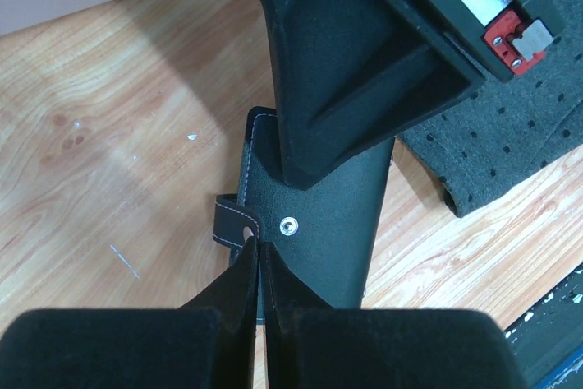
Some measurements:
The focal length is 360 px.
<question>In this image, is the dotted grey cloth at (x=525, y=121) less than 0.3 m from the tips of the fingers?</question>
<answer>Yes.</answer>
